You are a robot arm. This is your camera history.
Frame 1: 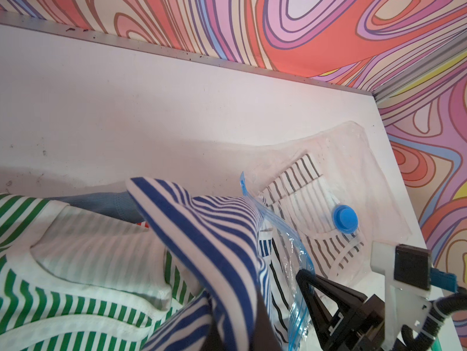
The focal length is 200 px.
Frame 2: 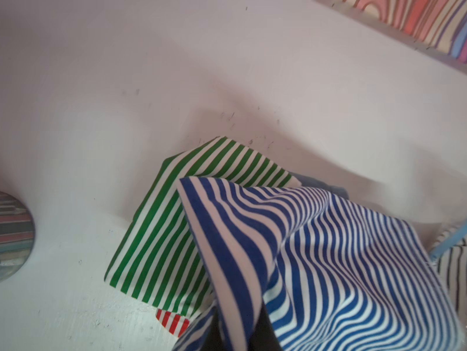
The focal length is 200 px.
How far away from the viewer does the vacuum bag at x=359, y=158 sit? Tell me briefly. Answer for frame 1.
Somewhere near 47.9cm.

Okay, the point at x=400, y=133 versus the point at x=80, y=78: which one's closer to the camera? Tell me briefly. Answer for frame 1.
The point at x=80, y=78, by the look of it.

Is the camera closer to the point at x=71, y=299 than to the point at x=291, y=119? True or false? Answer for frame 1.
True

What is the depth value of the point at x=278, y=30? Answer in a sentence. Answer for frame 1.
Its depth is about 38.0cm.

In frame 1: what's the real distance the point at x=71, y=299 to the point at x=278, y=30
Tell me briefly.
Close to 48.1cm.

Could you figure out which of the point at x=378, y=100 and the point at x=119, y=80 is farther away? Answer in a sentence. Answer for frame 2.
My answer is the point at x=378, y=100.

